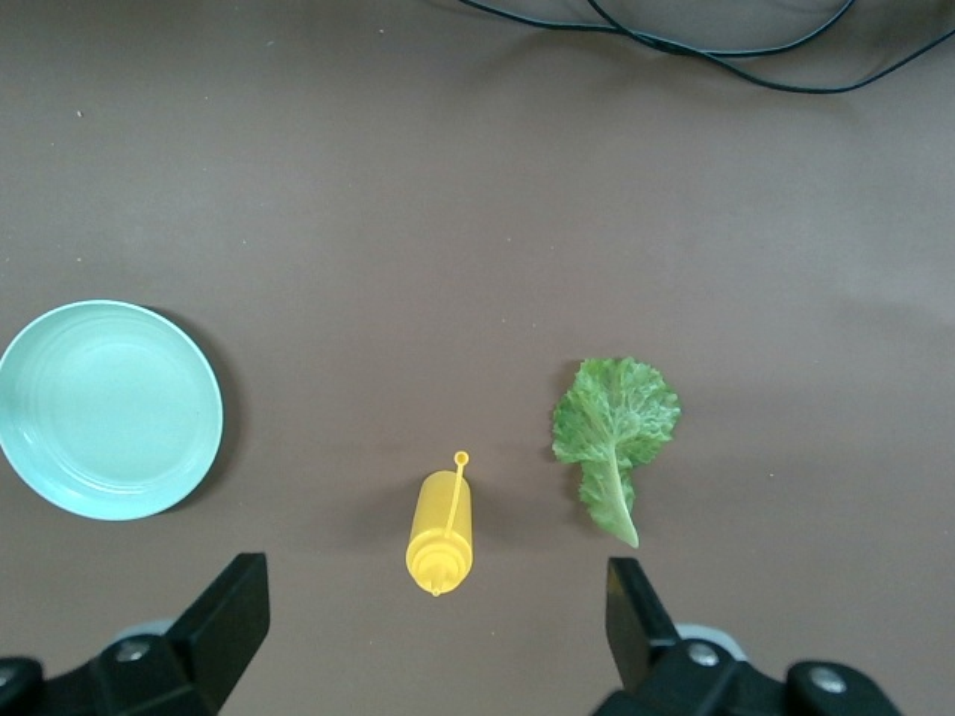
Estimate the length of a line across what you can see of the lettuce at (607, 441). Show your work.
Physical size ≈ 14.3 cm
Edge pixels: (586, 506), (634, 360)
Size in the image = √((634 − 586)² + (506 − 360)²) = 154 px
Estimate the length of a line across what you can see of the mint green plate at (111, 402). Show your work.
Physical size ≈ 19.8 cm
Edge pixels: (111, 302), (111, 519)
Size in the image = 519 − 302 = 217 px
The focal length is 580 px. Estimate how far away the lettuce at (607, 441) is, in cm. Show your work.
Distance = focal length × physical size / size in the image = 580 × 14.3 / 154 = 53.9 cm
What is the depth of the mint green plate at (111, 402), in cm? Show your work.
Distance = focal length × physical size / size in the image = 580 × 19.8 / 217 = 52.9 cm
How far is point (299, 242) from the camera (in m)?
0.519
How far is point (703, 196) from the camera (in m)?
0.527
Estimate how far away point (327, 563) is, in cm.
55.7
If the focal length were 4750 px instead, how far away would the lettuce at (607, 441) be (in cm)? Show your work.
Distance = focal length × physical size / size in the image = 4750 × 14.3 / 154 = 441.1 cm
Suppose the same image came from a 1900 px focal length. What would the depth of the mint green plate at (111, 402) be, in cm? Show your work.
Distance = focal length × physical size / size in the image = 1900 × 19.8 / 217 = 173.4 cm
